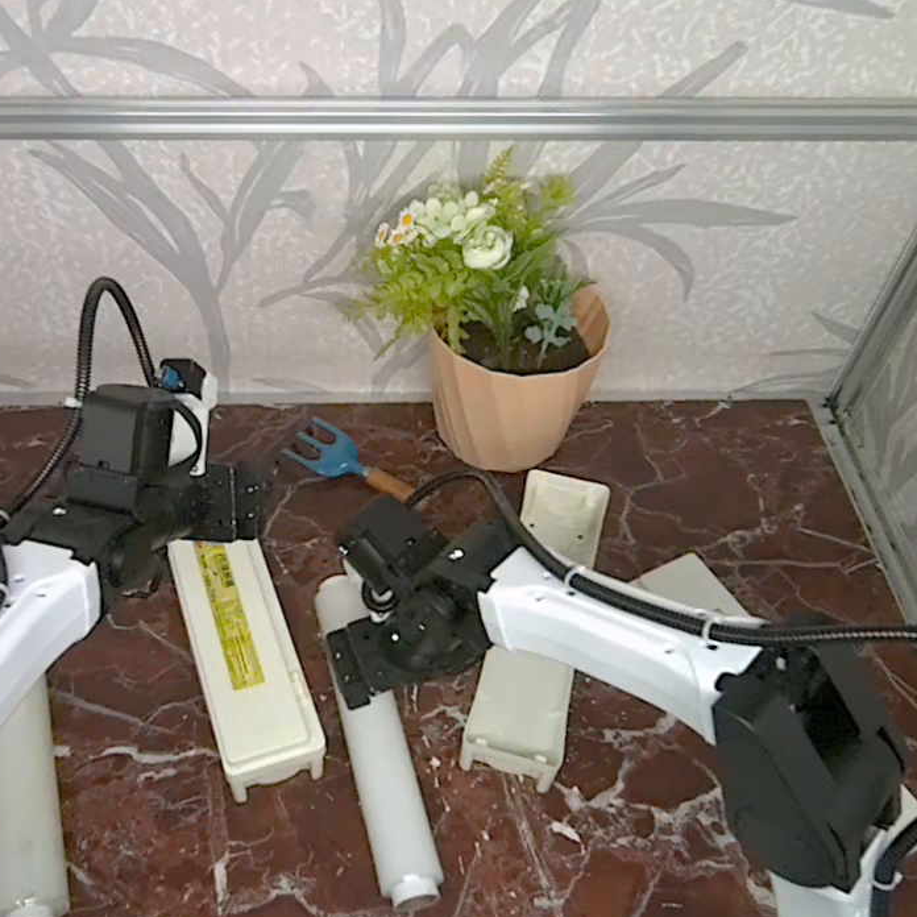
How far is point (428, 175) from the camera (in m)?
1.043
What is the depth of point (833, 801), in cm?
51.4
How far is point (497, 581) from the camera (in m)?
0.642
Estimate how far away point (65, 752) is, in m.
0.929
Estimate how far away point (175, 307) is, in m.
1.164
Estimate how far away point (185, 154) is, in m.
1.016
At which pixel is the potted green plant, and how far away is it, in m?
(481, 270), 0.933 m
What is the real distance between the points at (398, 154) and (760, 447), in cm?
56.9
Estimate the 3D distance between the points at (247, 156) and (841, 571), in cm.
78.6
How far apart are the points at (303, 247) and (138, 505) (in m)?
0.531
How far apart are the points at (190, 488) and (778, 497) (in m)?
0.727
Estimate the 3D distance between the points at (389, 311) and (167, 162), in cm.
28.2
